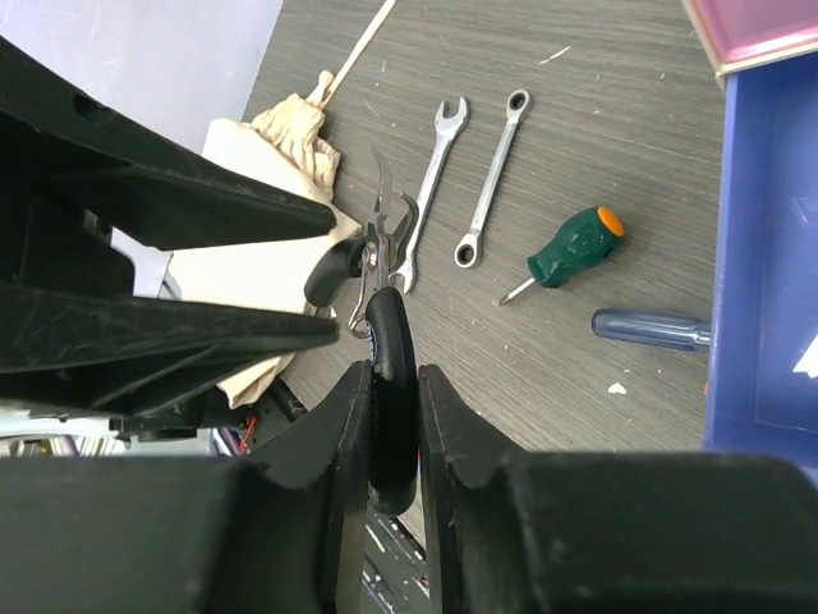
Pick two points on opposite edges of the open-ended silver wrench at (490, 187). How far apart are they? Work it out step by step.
True size: about 13.9 cm
Edge pixels: (463, 268), (525, 90)
Size in pixels = sqrt((525 - 463)^2 + (268 - 90)^2) = 188 px
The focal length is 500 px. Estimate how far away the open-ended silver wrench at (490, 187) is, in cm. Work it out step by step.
Depth = focal length * true size / size in pixels = 500 * 13.9 / 188 = 37.0 cm
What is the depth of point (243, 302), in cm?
54.7
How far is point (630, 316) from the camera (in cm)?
29.5
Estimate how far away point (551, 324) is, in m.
0.342
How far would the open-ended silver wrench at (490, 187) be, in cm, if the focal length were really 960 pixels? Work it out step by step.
Depth = focal length * true size / size in pixels = 960 * 13.9 / 188 = 71.0 cm
